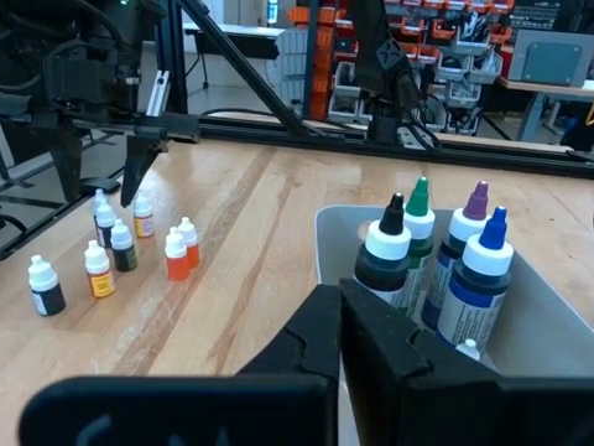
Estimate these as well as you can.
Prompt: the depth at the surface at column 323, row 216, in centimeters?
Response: 30.8 cm

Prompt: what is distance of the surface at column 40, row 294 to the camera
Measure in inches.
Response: 11.6 in

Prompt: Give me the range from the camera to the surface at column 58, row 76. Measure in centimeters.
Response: 31.5 cm

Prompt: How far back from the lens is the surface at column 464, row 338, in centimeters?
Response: 26.1 cm

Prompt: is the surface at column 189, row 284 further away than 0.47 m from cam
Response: No

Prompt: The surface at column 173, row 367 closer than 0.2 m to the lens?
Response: No

